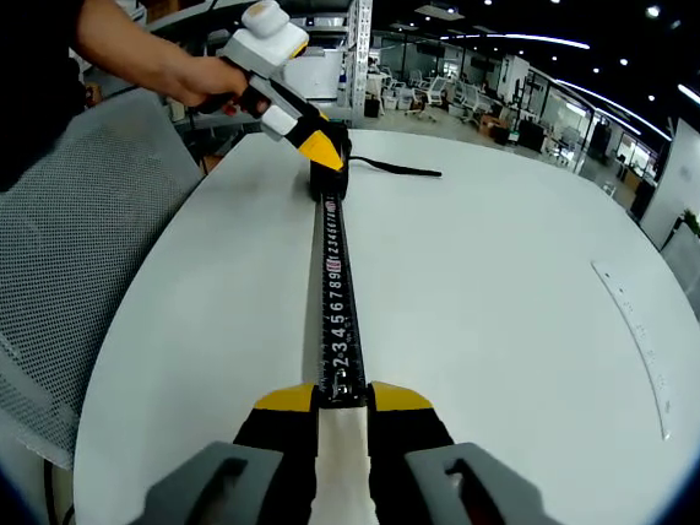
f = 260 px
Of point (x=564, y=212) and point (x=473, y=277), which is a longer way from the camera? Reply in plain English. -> That's point (x=564, y=212).
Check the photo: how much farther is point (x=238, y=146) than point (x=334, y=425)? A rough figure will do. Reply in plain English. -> 33 cm farther.
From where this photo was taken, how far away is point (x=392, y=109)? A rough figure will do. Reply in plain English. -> Around 384 cm.
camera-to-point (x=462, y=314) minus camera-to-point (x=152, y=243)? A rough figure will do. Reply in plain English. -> Looks like -7 cm.
